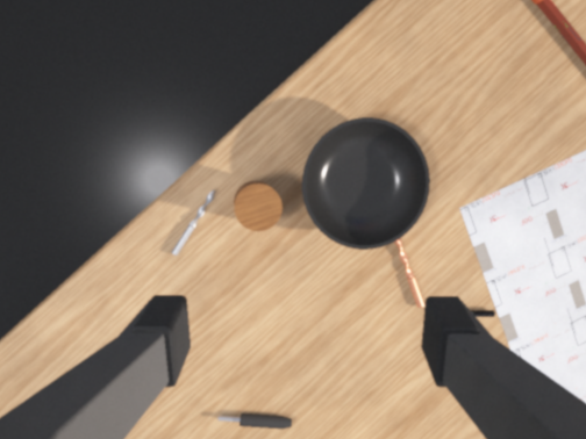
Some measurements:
**Quick check: how far is the pencil located at (572, 38) from the spot at (42, 120) in inches?**
47

**Estimate how far from the lens the bowl located at (365, 182) is. Report lengths in inches.**
16

**Can you measure the plug located at (259, 420) to the bowl located at (365, 182) in inches?**
8

**Depth reading at the spot at (390, 173) in inches?**
16

**Please compare the cylinder located at (257, 206) and the plug located at (259, 420) and say which is nearer to the camera.**
cylinder

**Checking: how far is the pencil located at (572, 38) from my camera right now in inches?**
16

